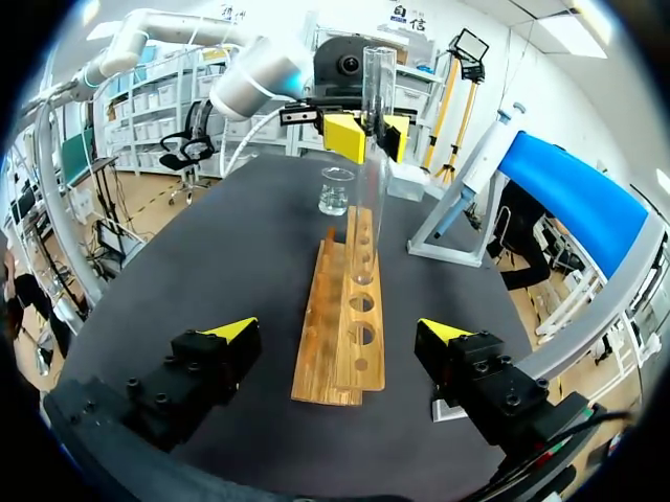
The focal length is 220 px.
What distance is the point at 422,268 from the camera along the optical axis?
36.1cm

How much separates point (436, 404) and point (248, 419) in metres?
0.191

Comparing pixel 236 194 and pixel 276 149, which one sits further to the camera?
pixel 276 149

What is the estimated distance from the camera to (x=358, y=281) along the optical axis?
0.198m

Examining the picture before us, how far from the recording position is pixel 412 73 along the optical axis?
1.286m

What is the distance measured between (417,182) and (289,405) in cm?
55.6

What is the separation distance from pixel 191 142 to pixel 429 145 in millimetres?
1940

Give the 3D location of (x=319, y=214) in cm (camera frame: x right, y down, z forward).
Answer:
(-4.0, -6.0, 44.3)

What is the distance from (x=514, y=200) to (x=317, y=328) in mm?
1490

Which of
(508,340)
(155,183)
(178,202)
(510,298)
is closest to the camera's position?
(508,340)

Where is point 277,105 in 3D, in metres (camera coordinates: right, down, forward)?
(-0.636, -1.440, 1.894)

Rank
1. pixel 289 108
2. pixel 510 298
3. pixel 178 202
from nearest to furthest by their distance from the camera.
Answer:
pixel 289 108, pixel 510 298, pixel 178 202

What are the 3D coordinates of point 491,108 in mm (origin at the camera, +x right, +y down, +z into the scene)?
(1667, -1494, 1642)

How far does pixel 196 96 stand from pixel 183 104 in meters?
0.255

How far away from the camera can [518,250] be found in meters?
1.131

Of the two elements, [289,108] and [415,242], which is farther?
[415,242]

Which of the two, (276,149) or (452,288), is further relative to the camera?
(276,149)

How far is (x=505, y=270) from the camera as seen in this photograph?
166.1 cm

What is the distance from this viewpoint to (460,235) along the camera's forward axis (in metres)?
0.474

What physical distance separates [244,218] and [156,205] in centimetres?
211.5

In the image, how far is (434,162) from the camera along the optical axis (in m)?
2.131

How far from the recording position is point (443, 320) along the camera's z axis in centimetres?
27.6

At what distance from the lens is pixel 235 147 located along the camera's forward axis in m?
2.052
